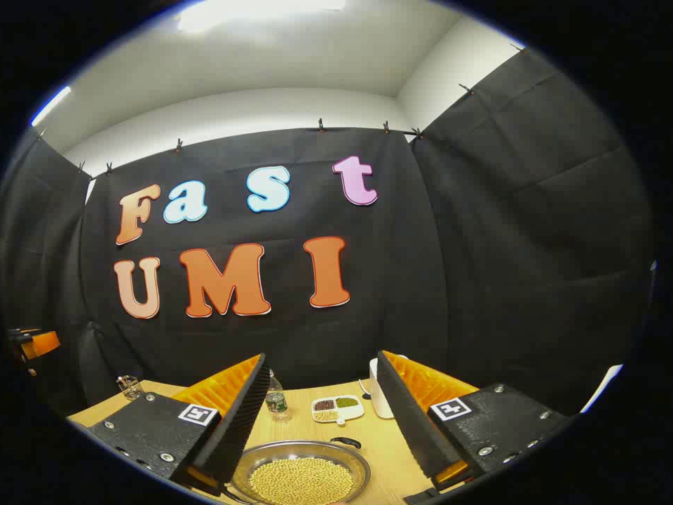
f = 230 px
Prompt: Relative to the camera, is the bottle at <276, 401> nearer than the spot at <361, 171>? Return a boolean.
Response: True

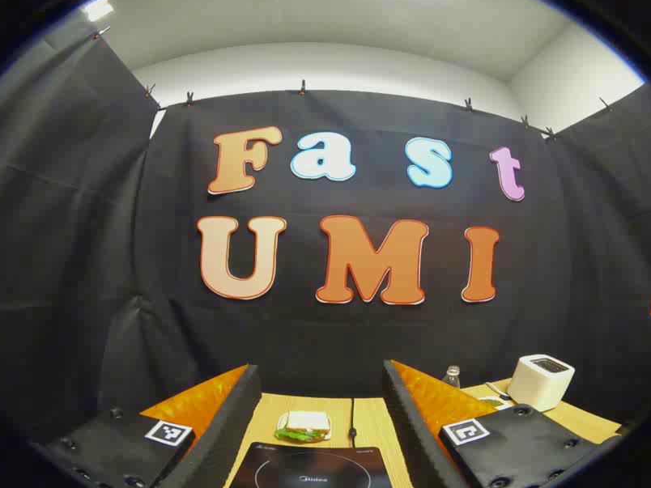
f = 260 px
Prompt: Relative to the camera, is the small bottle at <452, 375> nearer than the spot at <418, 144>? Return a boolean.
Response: True

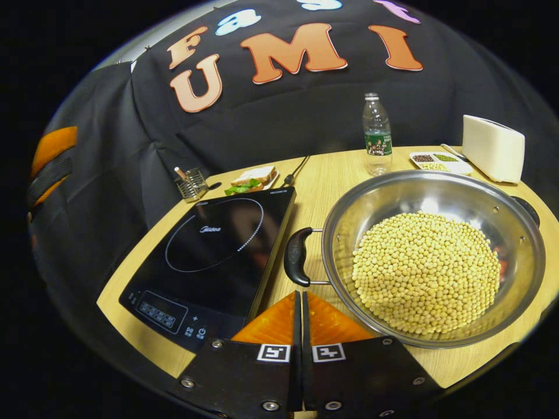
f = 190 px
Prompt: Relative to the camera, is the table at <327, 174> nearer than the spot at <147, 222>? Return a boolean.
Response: True

